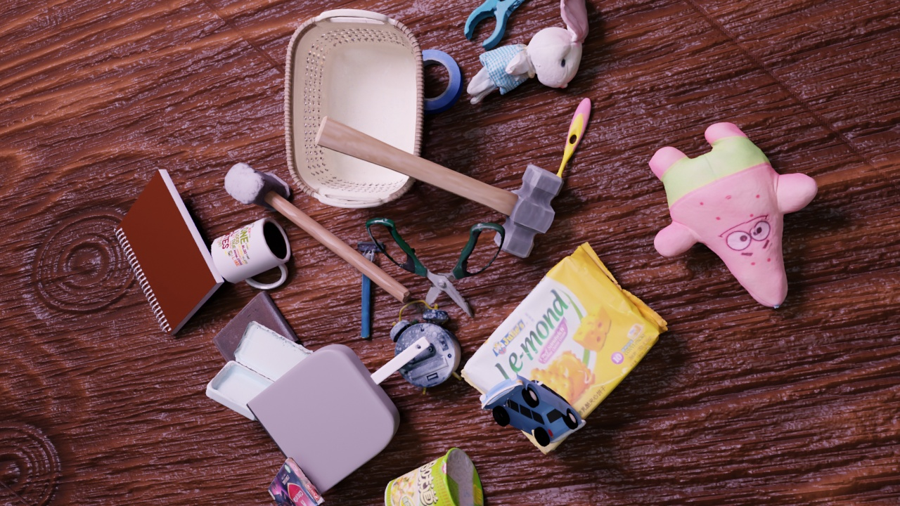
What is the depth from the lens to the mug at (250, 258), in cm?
98.7
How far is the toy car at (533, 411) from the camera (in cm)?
75.5
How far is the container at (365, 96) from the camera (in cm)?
88.3
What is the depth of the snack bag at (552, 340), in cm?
84.4
